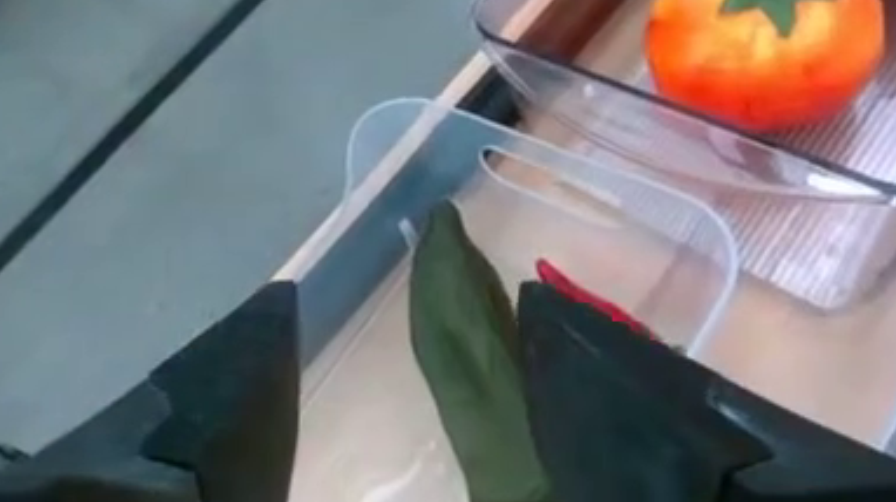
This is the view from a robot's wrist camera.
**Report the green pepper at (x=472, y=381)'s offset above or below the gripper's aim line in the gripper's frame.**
down: 9.6 centimetres

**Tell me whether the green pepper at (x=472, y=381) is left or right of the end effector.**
right

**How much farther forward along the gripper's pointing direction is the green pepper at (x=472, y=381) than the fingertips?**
12.7 centimetres

